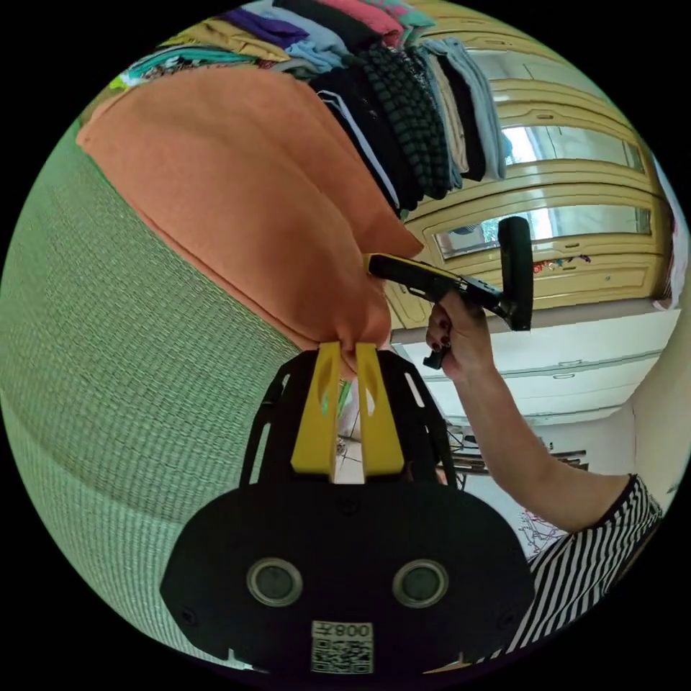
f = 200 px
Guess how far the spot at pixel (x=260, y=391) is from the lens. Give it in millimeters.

276 mm.

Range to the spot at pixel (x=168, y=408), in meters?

0.180 m.

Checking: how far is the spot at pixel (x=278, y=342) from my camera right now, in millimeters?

303 mm.

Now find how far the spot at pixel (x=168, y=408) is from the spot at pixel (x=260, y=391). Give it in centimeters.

13.0 cm.

